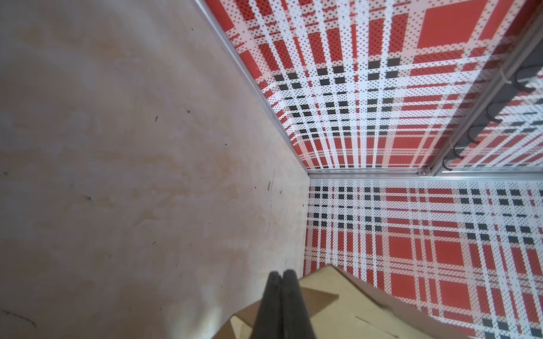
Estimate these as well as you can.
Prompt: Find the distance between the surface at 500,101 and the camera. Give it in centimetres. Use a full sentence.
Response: The z-distance from the camera to the surface at 500,101 is 34.6 centimetres.

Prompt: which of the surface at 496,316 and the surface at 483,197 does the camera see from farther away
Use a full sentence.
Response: Checking the surface at 496,316 against the surface at 483,197, the farther from the camera turns out to be the surface at 483,197.

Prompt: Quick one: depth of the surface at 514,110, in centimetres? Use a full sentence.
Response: From the lens, the surface at 514,110 is about 40.5 centimetres away.

